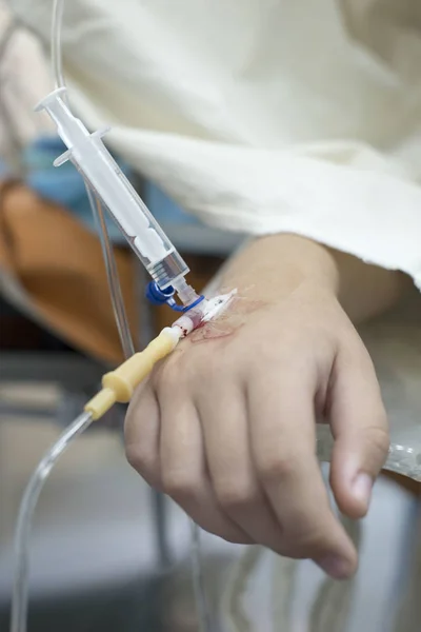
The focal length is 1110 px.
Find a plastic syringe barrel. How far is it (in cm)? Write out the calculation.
Location: (116, 194)
Opposite edges: (48, 95), (175, 284)
Size in pixels = √((175 − 48)² + (284 − 95)²) = 228 px
Actual size ≈ 8.5 cm
Depth = focal length × actual size / size in pixels = 1110 × 8.5 / 228 = 41.4 cm
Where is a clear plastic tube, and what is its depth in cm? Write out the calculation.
Location: (113, 277)
Opposite edges: (85, 182), (129, 355)
Size in pixels = √((129 − 85)² + (355 − 182)²) = 179 px
Actual size ≈ 7.5 cm
Depth = focal length × actual size / size in pixels = 1110 × 7.5 / 179 = 46.5 cm
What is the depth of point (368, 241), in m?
0.46
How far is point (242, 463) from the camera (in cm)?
35.2
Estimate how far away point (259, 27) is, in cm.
52.4
